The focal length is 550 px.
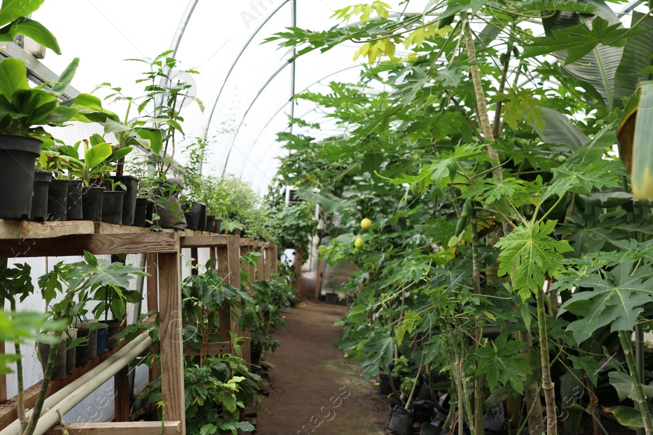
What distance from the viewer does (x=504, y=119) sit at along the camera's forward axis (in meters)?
3.01

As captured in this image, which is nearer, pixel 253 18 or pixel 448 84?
pixel 448 84

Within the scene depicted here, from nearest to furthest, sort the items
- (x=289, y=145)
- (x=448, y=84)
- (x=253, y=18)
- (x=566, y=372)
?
(x=448, y=84), (x=566, y=372), (x=289, y=145), (x=253, y=18)

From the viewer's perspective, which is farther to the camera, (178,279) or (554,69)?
(554,69)

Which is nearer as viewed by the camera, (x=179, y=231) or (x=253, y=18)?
(x=179, y=231)

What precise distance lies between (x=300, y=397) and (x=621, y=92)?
3.79 metres

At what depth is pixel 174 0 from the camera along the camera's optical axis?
4.20 metres

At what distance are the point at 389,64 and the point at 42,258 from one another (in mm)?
2031

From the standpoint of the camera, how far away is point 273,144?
13520 millimetres

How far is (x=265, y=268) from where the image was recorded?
24.3ft

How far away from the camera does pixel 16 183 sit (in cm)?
102

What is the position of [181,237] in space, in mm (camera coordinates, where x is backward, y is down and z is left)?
(-2469, 90, 667)

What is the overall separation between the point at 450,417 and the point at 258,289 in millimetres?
2403

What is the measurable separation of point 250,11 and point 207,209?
2666 millimetres

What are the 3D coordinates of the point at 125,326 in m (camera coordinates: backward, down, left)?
(-3.06, 0.62, 1.15)

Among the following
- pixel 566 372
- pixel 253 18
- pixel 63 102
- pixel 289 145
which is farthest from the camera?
pixel 253 18

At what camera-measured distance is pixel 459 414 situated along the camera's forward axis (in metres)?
2.66

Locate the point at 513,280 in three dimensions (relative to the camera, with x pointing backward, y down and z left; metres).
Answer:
(-1.68, 0.19, -0.56)

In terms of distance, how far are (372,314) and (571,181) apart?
2.77 metres

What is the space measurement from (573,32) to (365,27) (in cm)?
73

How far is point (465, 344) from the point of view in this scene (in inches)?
102

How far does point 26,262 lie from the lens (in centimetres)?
212

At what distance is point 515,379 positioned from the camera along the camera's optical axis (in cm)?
214
